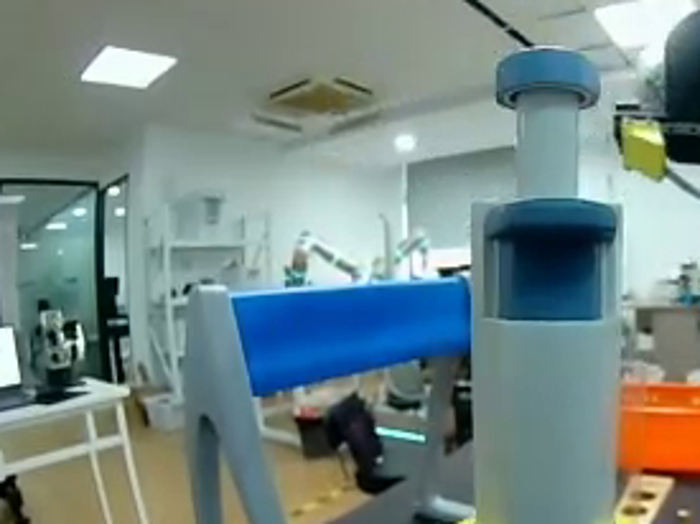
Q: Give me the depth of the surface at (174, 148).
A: 4925 mm
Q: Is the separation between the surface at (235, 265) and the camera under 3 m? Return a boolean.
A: False
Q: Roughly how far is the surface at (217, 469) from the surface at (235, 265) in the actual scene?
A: 5007 mm
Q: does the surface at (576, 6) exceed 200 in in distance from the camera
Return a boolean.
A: False
